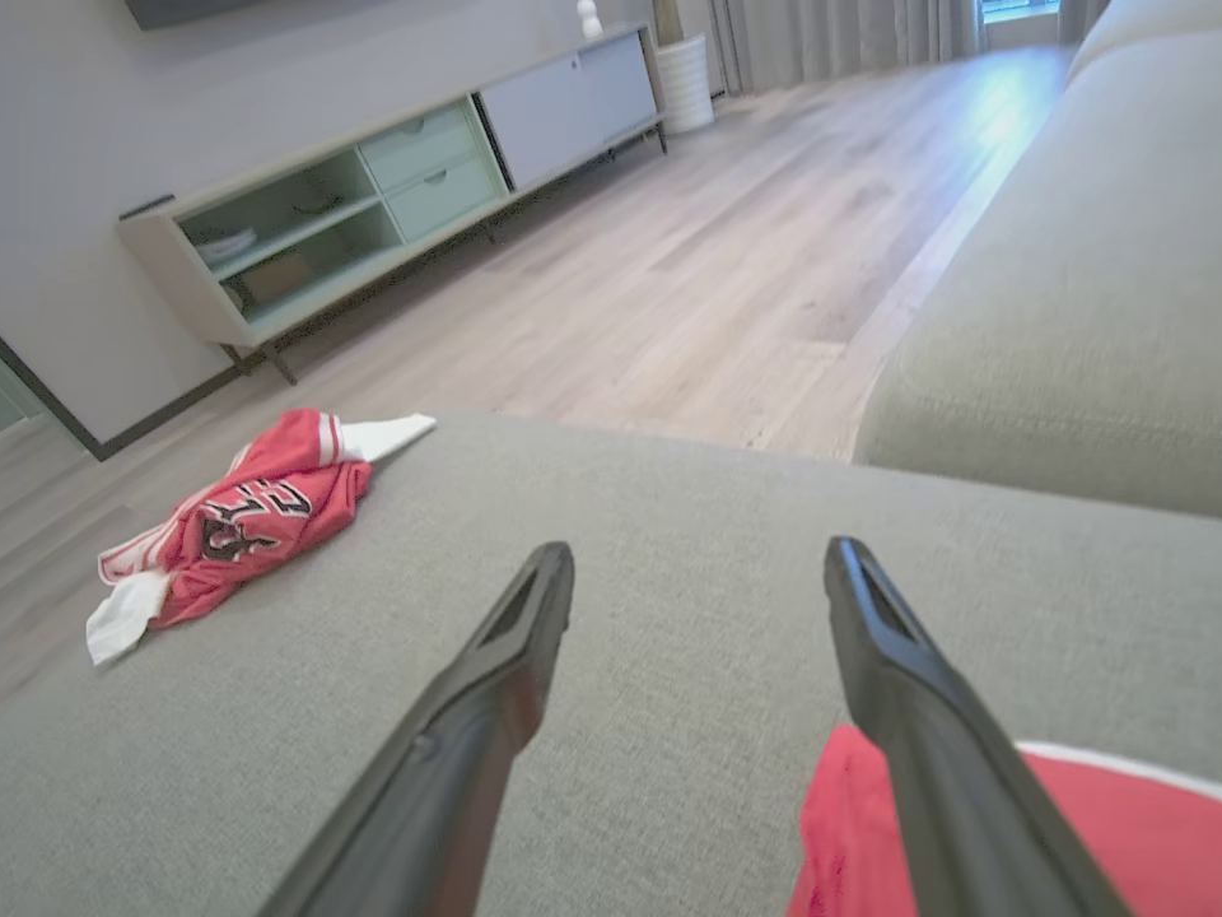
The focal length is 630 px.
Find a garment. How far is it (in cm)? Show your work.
Position in the image: (278, 504)
Endpoints: (219, 482), (281, 564)
Size in the image = sqrt((281 - 219)**2 + (564 - 482)**2) = 103 px
Physical size ~ 7.0 cm
Depth = focal length * physical size / size in the image = 630 * 7.0 / 103 = 42.8 cm
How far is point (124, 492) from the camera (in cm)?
154.9
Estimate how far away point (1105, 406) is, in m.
0.40
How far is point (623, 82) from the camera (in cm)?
251.4
